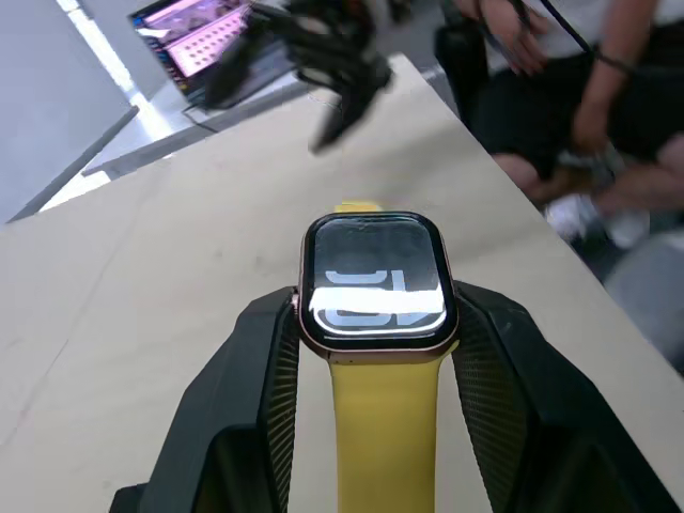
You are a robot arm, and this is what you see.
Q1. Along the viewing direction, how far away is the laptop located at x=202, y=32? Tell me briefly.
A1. Maybe 122.1 cm.

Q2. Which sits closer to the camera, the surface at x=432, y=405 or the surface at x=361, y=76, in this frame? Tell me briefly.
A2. The surface at x=432, y=405 is nearer.

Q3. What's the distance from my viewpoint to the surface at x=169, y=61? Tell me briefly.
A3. About 124.7 cm from the camera.

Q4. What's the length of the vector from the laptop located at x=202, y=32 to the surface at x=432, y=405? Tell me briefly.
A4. It comes to 139.5 cm.

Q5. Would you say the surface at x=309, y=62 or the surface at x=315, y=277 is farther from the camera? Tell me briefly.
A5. Farther: the surface at x=309, y=62

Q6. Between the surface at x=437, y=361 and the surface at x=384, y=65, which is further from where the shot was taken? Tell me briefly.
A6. The surface at x=384, y=65 is farther.

